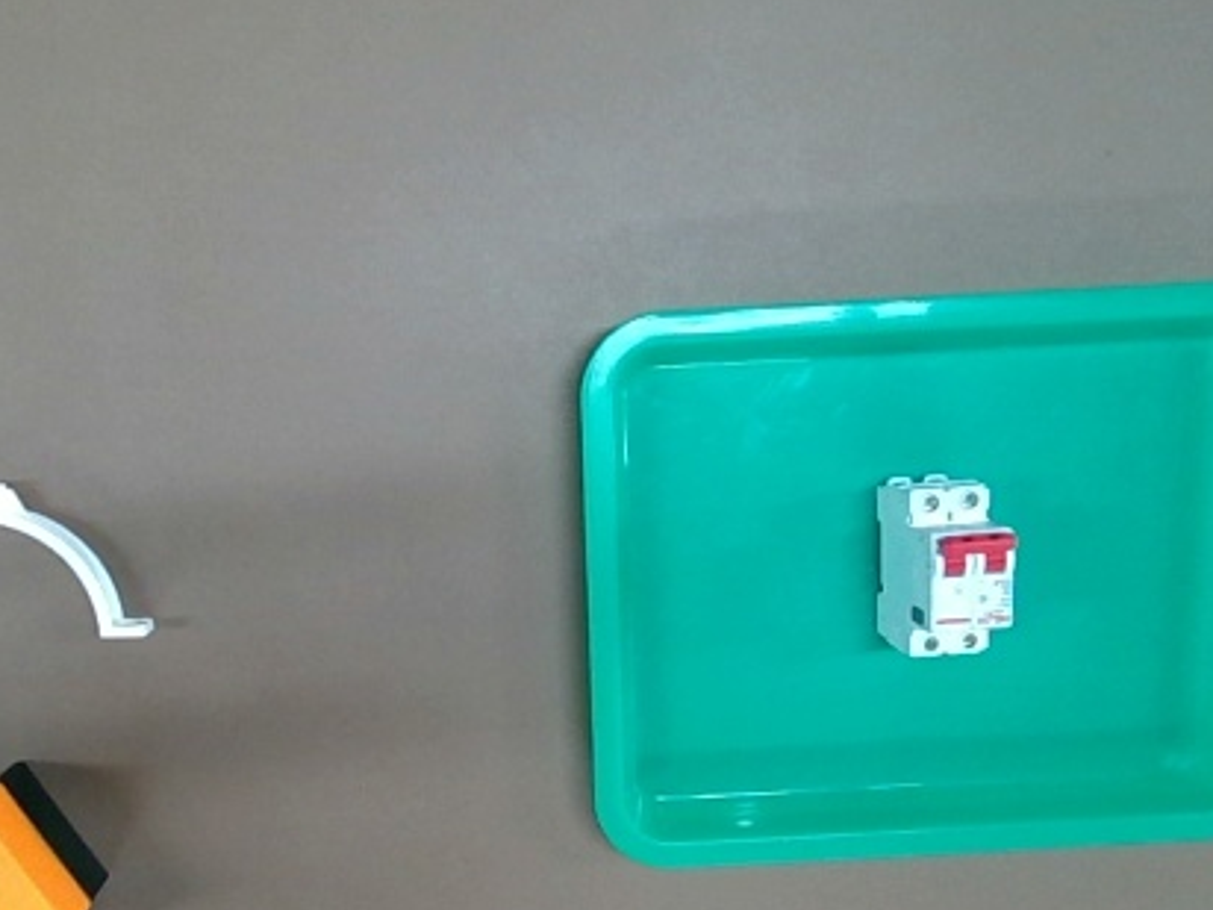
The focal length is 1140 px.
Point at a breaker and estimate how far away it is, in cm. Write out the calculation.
Location: (949, 558)
Opposite edges: (948, 478), (948, 655)
Size in the image = 655 − 478 = 177 px
Real size ≈ 7.9 cm
Distance = focal length × real size ÷ size in the image = 1140 × 7.9 ÷ 177 = 50.9 cm
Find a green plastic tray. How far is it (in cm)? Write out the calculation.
Location: (1137, 425)
Opposite edges: (944, 299), (972, 849)
Size in the image = √((972 − 944)² + (849 − 299)²) = 551 px
Real size ≈ 26.1 cm
Distance = focal length × real size ÷ size in the image = 1140 × 26.1 ÷ 551 = 54.0 cm
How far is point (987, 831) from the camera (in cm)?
54.9
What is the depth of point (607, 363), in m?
0.506
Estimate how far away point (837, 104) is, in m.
0.510
